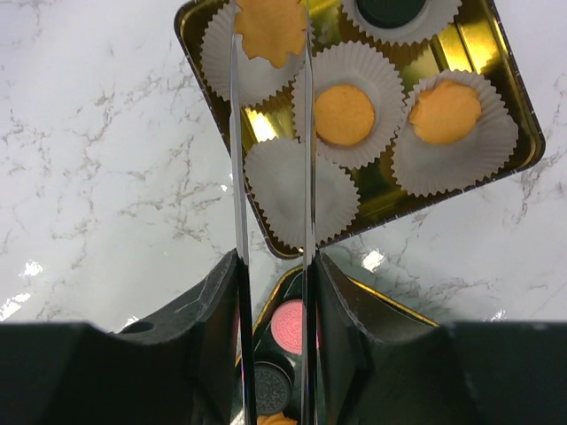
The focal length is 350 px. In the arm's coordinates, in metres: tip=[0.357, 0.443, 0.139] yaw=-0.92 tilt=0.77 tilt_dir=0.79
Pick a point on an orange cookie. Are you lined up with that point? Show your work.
Orange cookie: at (345, 117)
Where the gripper would land if lowered vertically: (297, 229)
Gap right in the image ~ 0.034 m
Gap up in the image ~ 0.077 m
Image right, in the arm's axes = (cos(yaw), sin(yaw)) = (cos(-0.92), sin(-0.92)) = (0.606, -0.796)
Image up, in the arm's axes = (-sin(yaw), cos(yaw)) = (0.796, 0.606)
Move = gap right * image right + gap up * image up = 0.034 * (0.606, -0.796) + 0.077 * (0.796, 0.606) = (0.082, 0.020) m
Goal = tip + move = (0.357, 0.443) + (0.082, 0.020) = (0.439, 0.463) m
Distance to move = sqrt(0.082**2 + 0.020**2) = 0.084 m
Lined up (within 0.02 m)? 0.084 >= 0.02, so no
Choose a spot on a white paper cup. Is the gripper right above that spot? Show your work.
White paper cup: at (355, 64)
Where the gripper would land if lowered vertically: (297, 229)
Gap right in the image ~ 0.039 m
Gap up in the image ~ 0.111 m
Image right, in the arm's axes = (cos(yaw), sin(yaw)) = (cos(-0.92), sin(-0.92)) = (0.606, -0.796)
Image up, in the arm's axes = (-sin(yaw), cos(yaw)) = (0.796, 0.606)
Move = gap right * image right + gap up * image up = 0.039 * (0.606, -0.796) + 0.111 * (0.796, 0.606) = (0.112, 0.036) m
Goal = tip + move = (0.357, 0.443) + (0.112, 0.036) = (0.469, 0.479) m
Distance to move = sqrt(0.112**2 + 0.036**2) = 0.118 m
Lined up (within 0.02 m)? 0.118 >= 0.02, so no
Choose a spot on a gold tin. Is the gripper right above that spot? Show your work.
Gold tin: at (473, 43)
Where the gripper would land if lowered vertically: (297, 229)
Gap right in the image ~ 0.113 m
Gap up in the image ~ 0.120 m
Image right, in the arm's axes = (cos(yaw), sin(yaw)) = (cos(-0.92), sin(-0.92)) = (0.606, -0.796)
Image up, in the arm's axes = (-sin(yaw), cos(yaw)) = (0.796, 0.606)
Move = gap right * image right + gap up * image up = 0.113 * (0.606, -0.796) + 0.120 * (0.796, 0.606) = (0.164, -0.017) m
Goal = tip + move = (0.357, 0.443) + (0.164, -0.017) = (0.521, 0.426) m
Distance to move = sqrt(0.164**2 + (-0.017)**2) = 0.165 m
Lined up (within 0.02 m)? 0.165 >= 0.02, so no
